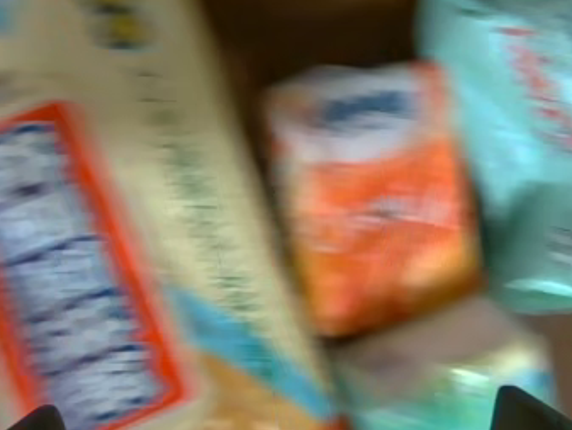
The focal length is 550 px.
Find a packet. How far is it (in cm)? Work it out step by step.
Pixel: (375, 203)
Opposite edges: (351, 70), (397, 321)
Size in pixels = sqrt((397 - 351)^2 + (321 - 70)^2) = 255 px
Actual size: about 7.4 cm
Depth = focal length * actual size / size in pixels = 550 * 7.4 / 255 = 16.0 cm
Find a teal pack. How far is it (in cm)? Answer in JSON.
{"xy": [545, 45], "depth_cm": 15.4}
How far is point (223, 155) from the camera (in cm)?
14.3
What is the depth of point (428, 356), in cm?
15.6
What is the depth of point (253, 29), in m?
0.17
